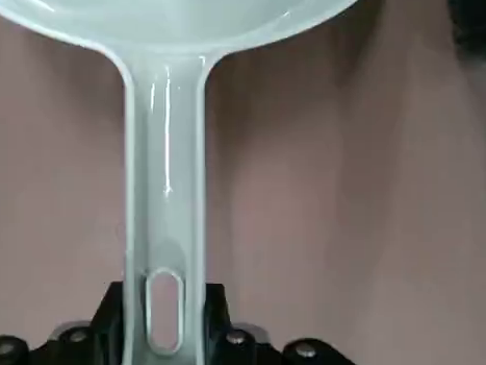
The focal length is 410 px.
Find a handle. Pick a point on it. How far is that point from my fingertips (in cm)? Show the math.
Where the fingertips would meet: pixel (168, 303), depth ≈ 15.6 cm
Handle: pixel (163, 83), depth ≈ 15.1 cm
Forward = object depth - fingertip depth = 15.1 - 15.6 = -0.5 cm
Right of the fingertips ≈ -0.2 cm
Down from the fingertips ≈ -8.4 cm
Total distance = √(forward² + right² + down²) = √((-0.5)² + (-0.2)² + (-8.4)²) = 8.4 cm
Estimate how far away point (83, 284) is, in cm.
27.2
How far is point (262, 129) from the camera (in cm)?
25.0
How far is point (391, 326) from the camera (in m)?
0.276
